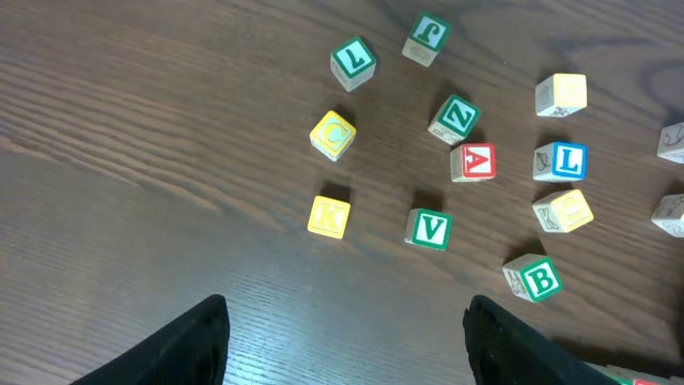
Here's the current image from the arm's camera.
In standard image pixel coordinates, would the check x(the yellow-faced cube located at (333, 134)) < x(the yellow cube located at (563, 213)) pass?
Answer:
yes
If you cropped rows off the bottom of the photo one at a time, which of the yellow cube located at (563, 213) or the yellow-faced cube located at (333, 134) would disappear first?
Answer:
the yellow cube
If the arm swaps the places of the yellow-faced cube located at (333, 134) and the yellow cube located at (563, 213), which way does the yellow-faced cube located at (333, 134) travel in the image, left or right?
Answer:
right
